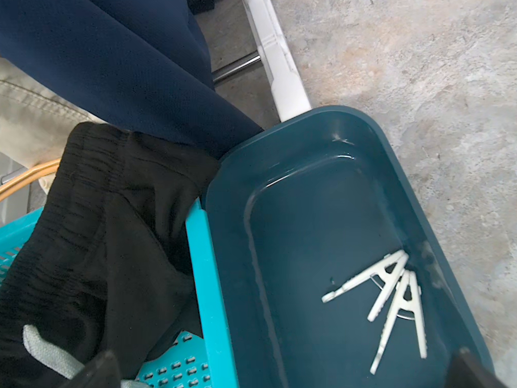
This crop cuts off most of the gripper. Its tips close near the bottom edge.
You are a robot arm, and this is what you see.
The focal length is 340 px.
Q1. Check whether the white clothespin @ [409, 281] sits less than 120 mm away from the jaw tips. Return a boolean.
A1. false

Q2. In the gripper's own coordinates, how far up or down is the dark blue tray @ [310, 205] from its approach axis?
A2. down 86 mm

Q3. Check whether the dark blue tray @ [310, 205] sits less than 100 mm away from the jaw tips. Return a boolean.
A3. false

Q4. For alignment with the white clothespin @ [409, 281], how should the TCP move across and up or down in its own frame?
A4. right 95 mm and down 110 mm

